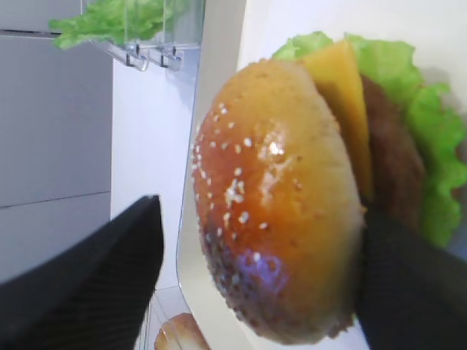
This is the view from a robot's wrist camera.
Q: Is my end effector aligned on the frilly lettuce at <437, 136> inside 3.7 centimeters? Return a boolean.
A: False
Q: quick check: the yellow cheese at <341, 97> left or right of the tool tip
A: Right.
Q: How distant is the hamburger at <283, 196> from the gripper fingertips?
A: 36 millimeters.
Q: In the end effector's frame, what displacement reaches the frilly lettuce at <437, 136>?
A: Right by 61 millimeters, up by 29 millimeters and forward by 12 millimeters.
